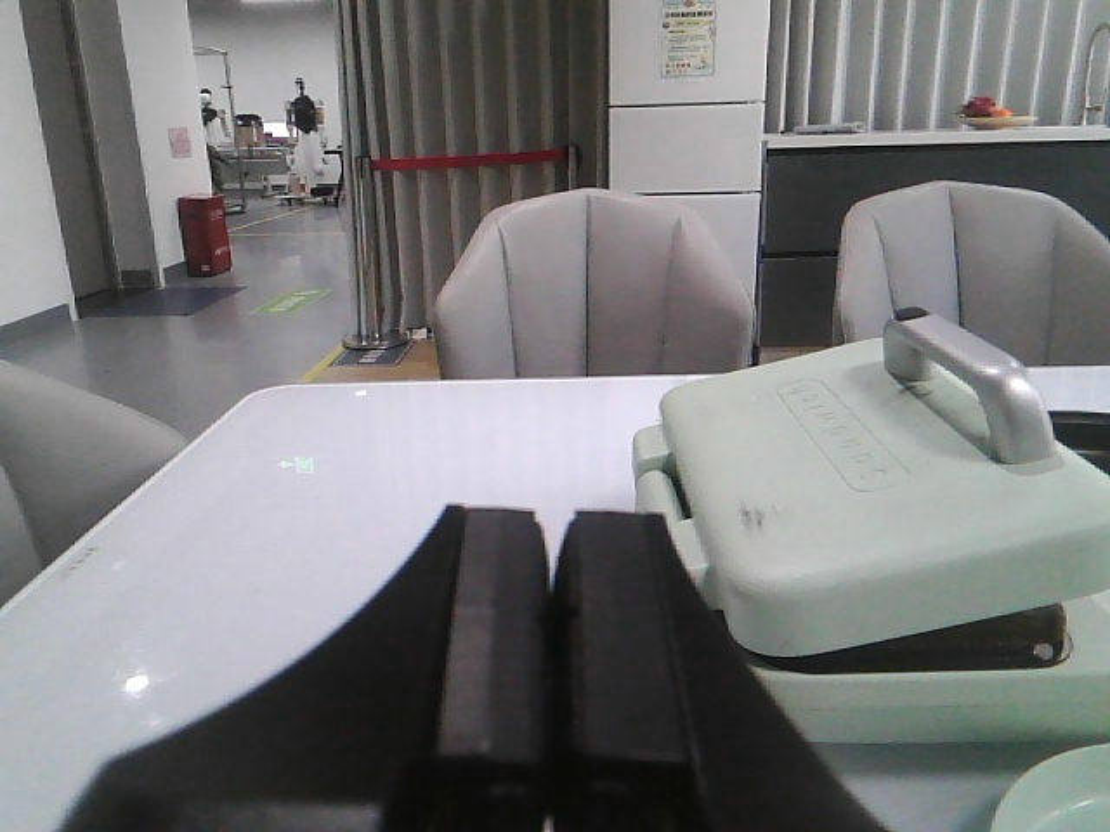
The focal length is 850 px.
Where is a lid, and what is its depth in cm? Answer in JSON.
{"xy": [873, 507], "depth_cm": 36.3}
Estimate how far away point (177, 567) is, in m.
0.567
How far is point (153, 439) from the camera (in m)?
0.763
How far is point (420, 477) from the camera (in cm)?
70.0
